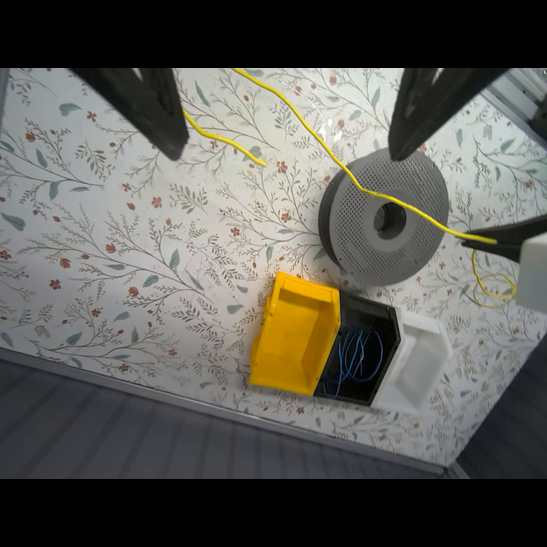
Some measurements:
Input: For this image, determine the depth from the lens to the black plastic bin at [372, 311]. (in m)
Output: 0.414
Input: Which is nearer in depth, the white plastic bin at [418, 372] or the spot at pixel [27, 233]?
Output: spot at pixel [27, 233]
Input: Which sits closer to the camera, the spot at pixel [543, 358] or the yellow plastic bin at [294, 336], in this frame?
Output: yellow plastic bin at [294, 336]
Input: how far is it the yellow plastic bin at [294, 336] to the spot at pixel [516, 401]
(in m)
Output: 0.638
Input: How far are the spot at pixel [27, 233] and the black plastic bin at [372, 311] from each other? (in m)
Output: 0.574
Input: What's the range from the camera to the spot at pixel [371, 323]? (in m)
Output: 0.467
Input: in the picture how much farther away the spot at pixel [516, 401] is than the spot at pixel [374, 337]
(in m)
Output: 0.111
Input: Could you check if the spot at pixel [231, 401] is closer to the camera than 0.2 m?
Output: no
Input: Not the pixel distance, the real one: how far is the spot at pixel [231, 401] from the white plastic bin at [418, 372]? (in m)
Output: 0.401
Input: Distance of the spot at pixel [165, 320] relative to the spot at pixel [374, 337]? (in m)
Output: 0.403
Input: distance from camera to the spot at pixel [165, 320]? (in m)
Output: 0.432
